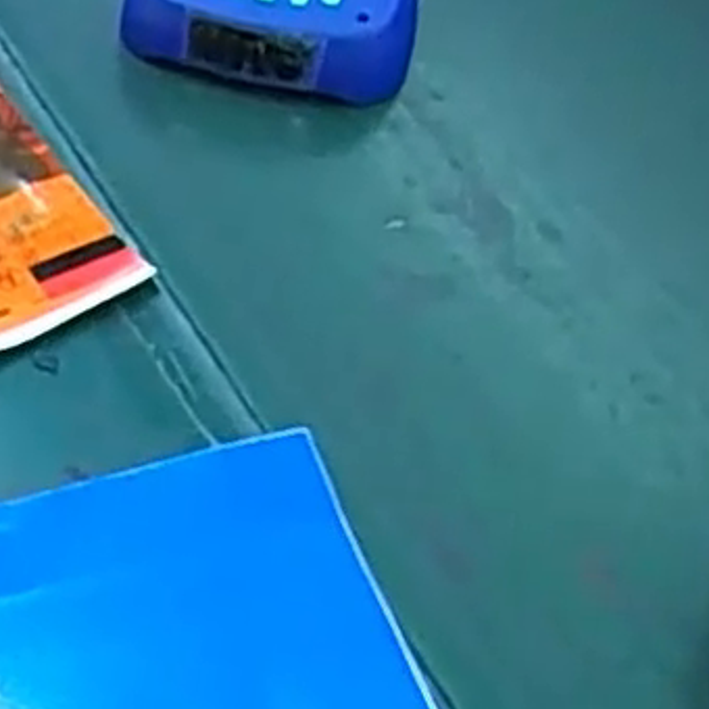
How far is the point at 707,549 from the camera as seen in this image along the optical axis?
609mm

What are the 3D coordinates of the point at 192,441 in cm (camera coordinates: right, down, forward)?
(-7.2, 3.9, 60.7)

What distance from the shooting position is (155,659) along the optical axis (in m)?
0.528

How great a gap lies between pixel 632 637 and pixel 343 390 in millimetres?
168

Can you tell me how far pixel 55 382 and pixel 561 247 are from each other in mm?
257

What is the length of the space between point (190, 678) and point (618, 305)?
0.280 m

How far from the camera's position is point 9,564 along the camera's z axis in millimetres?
539

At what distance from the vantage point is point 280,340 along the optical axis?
0.664m

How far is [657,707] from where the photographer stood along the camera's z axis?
1.844ft

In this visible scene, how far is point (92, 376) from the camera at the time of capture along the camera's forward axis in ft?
2.035

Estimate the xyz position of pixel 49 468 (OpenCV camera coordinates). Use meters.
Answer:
(-0.134, 0.050, 0.590)

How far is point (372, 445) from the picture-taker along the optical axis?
0.636m

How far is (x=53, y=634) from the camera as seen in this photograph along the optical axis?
1.733 feet

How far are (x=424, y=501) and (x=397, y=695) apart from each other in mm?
108

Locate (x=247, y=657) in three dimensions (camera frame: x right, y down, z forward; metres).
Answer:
(-0.042, 0.118, 0.533)

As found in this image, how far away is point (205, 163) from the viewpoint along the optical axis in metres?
0.737
